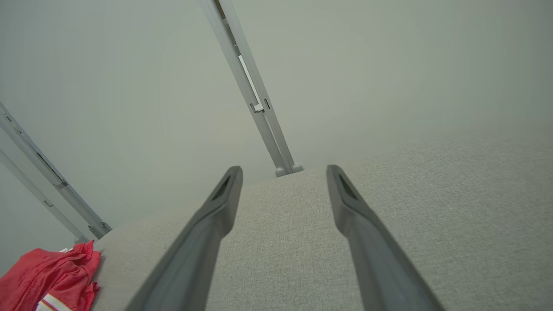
[request] Give me the range from the camera to the spot at column 473, row 122. Answer in a sentence.
[reply] The distance between the lens and the spot at column 473, row 122 is 0.667 metres.
[request] The spot at column 418, row 97 vs the spot at column 505, row 179, which is nearer the lens? Answer in a sentence.
[reply] In the depth comparison of the spot at column 418, row 97 and the spot at column 505, row 179, the closer one is the spot at column 505, row 179.
[request] i need the depth for the spot at column 469, row 48
Answer in a sentence.
[reply] Measured from the camera, the spot at column 469, row 48 is 0.578 metres away.
[request] Please verify whether the lens is less than 0.3 metres from the spot at column 47, row 263. Answer yes or no.
[reply] no
[request] Could you work out the distance between the spot at column 473, row 122 and the spot at column 469, row 48? Answer in a sentence.
[reply] The 3D distance between the spot at column 473, row 122 and the spot at column 469, row 48 comes to 0.234 metres.
[request] What's the 3D distance the spot at column 418, row 97 to the spot at column 505, row 179? Answer in a sentence.
[reply] The spot at column 418, row 97 and the spot at column 505, row 179 sit about 0.457 metres from each other.
